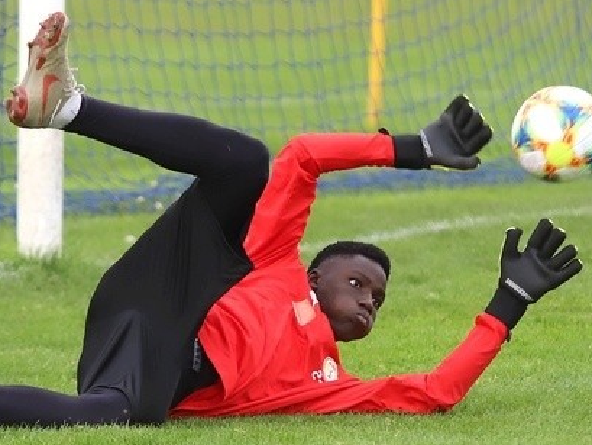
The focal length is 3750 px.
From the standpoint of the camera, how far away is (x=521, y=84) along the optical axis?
30.5m

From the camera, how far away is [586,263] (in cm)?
1830

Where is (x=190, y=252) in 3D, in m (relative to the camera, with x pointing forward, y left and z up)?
(12.78, 0.36, -0.10)

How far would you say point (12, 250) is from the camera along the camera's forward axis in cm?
1978

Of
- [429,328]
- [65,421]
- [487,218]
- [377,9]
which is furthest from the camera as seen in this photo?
[377,9]

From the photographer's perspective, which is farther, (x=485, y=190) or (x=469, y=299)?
(x=485, y=190)

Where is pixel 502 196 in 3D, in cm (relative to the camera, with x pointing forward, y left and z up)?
(2270, -125, 16)

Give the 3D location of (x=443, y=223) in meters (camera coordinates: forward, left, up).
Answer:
(20.89, -0.82, -0.01)

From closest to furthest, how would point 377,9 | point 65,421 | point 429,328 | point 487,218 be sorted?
point 65,421 → point 429,328 → point 487,218 → point 377,9

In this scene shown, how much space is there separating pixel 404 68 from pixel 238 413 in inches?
849

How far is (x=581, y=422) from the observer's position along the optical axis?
12.5 metres

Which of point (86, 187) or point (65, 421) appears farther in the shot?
point (86, 187)

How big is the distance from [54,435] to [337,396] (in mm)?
1288

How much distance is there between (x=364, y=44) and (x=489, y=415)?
27107mm

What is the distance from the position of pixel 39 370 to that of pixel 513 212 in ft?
22.3

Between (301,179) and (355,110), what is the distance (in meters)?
17.9

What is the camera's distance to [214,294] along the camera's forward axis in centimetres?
1271

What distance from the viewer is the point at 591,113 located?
44.4 feet

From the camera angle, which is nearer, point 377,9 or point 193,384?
point 193,384

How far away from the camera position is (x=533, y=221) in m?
20.7

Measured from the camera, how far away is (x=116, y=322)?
12.8 meters

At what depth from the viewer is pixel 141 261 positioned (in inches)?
507

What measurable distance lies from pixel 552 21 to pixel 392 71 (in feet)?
9.42
